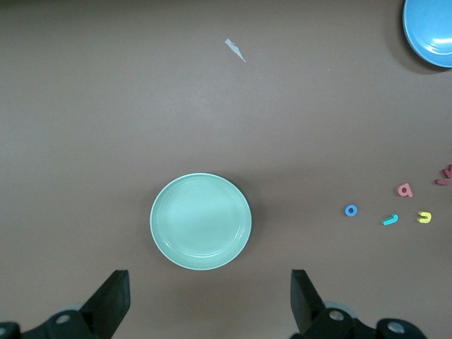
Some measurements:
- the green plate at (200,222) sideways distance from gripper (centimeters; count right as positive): -4.7
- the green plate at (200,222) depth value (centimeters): 55.4
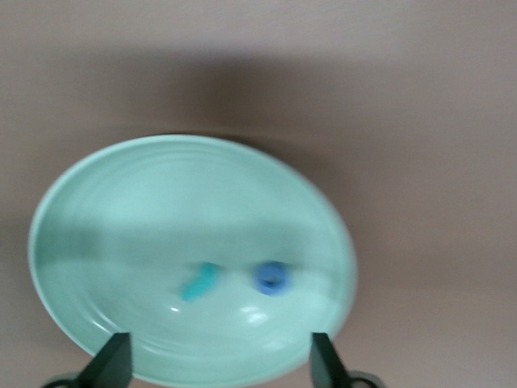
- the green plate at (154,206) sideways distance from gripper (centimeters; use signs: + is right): -4.5
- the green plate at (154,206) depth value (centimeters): 21.2
